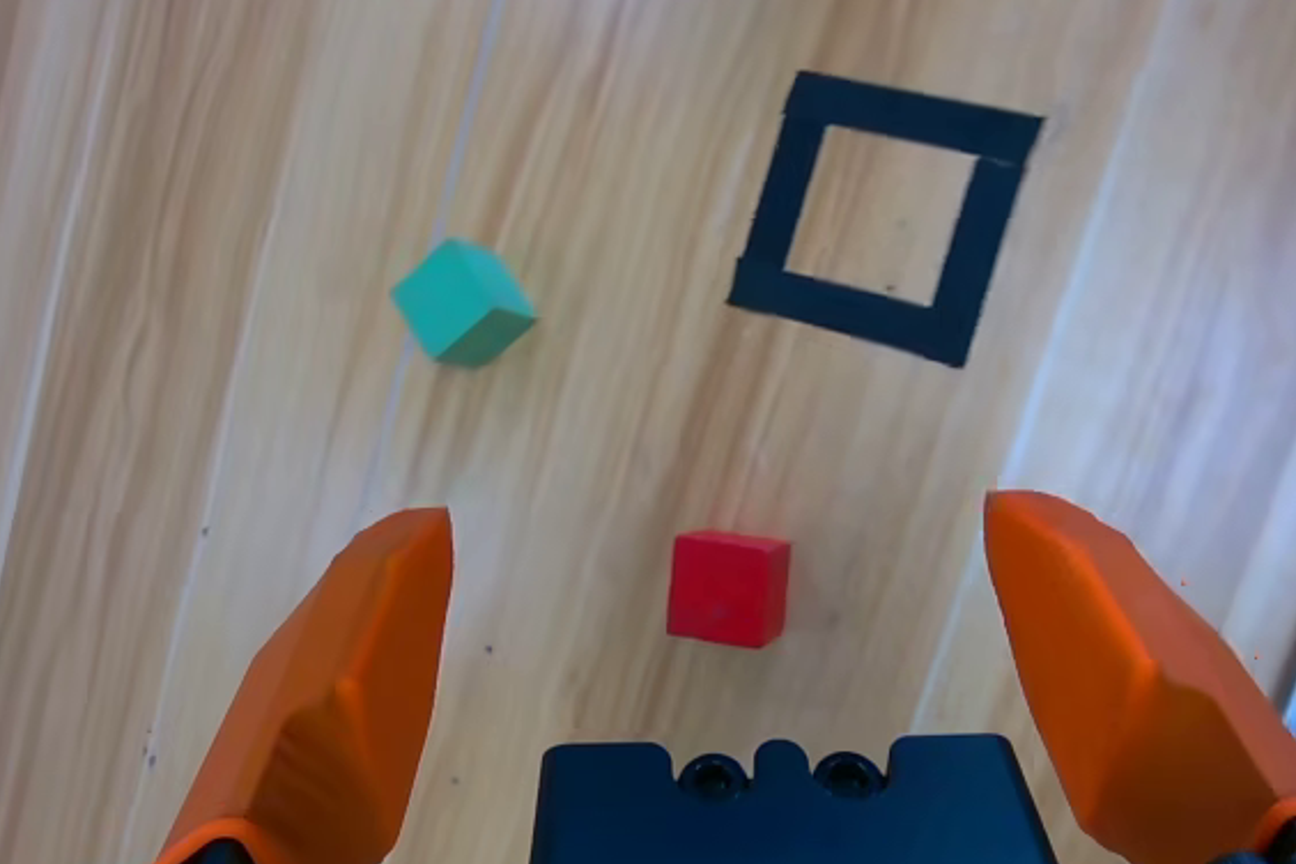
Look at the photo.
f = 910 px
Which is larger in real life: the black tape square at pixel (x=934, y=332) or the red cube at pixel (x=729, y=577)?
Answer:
The black tape square
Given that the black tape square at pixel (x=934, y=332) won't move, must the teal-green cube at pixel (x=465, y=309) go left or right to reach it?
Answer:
Right
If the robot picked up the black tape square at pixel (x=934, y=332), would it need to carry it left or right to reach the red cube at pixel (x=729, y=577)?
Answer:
Left
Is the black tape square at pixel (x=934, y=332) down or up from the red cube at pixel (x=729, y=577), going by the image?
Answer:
Up
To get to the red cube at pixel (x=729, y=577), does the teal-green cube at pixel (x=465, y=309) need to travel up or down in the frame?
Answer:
Down
